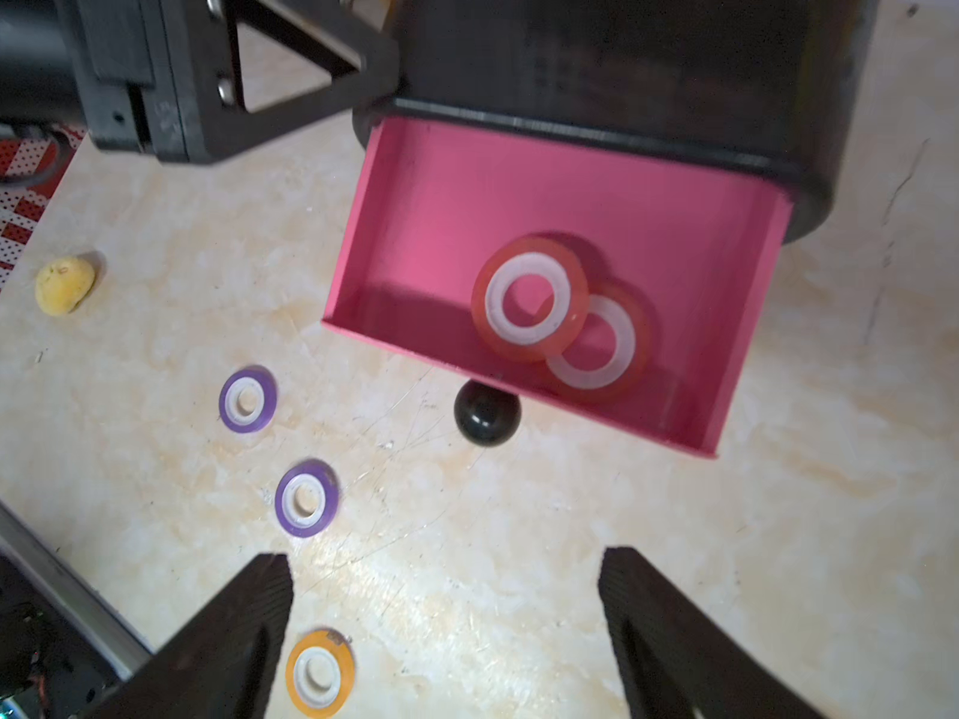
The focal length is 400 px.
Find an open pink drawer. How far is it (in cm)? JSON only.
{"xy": [422, 206], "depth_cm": 21.1}
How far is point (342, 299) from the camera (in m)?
0.200
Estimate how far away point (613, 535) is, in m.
0.290
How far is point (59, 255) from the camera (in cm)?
47.1
